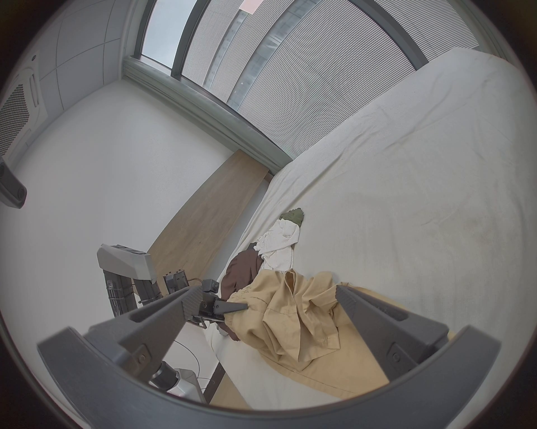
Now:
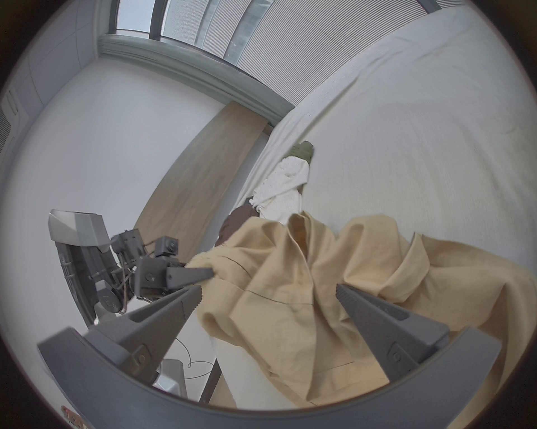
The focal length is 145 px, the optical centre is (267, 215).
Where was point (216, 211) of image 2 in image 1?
[220, 249]
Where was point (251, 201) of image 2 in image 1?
[255, 248]
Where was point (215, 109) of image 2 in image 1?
[224, 155]
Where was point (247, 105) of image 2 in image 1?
[252, 155]
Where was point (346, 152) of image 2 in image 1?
[323, 226]
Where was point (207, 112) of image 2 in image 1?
[217, 157]
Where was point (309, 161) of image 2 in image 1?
[299, 225]
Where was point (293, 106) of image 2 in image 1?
[290, 160]
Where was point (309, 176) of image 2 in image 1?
[299, 238]
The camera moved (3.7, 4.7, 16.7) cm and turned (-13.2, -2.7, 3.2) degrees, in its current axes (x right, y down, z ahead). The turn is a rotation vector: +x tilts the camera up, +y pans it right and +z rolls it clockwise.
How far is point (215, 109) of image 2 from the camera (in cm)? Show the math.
In image 1: (224, 155)
Lens distortion: too large to triangulate
Depth by eye ~ 107.0 cm
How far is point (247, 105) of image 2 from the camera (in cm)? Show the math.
In image 1: (252, 155)
Lens distortion: too large to triangulate
Depth by eye ~ 106.3 cm
